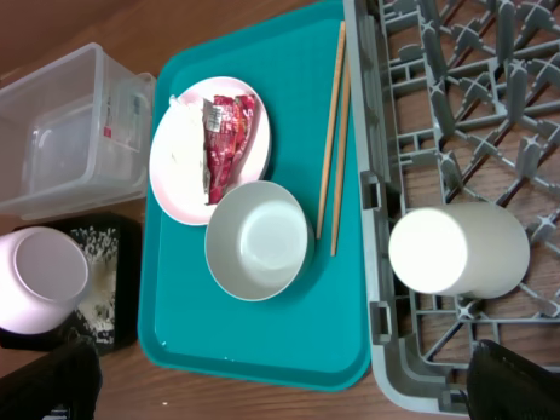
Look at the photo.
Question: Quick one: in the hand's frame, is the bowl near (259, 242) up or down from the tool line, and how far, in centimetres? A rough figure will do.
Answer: down: 14 centimetres

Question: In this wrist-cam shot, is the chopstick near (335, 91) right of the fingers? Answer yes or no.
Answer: yes

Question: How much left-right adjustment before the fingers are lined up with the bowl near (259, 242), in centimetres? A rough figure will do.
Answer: left: 3 centimetres

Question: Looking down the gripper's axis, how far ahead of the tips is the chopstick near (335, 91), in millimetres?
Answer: 365 millimetres

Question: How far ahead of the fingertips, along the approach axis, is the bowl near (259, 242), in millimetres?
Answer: 313 millimetres

